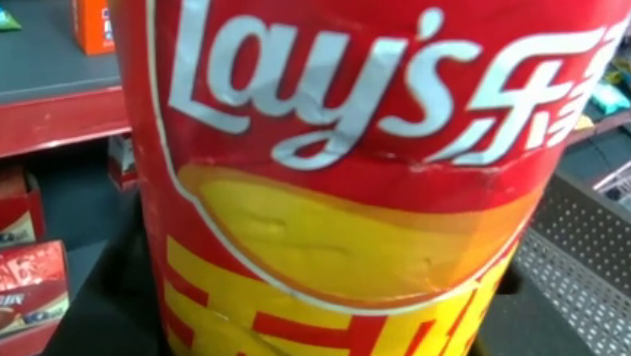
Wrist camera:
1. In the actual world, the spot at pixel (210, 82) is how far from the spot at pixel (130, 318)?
approx 4.7 centimetres
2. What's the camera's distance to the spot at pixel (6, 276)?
About 52.8 centimetres.
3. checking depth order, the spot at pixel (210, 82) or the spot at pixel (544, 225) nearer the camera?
The spot at pixel (210, 82) is closer.
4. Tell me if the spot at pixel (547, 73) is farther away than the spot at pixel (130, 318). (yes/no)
no
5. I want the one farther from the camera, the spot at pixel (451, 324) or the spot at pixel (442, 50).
My answer is the spot at pixel (451, 324).
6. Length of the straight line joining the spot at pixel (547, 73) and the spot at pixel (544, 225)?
About 61.0 centimetres, straight-line.
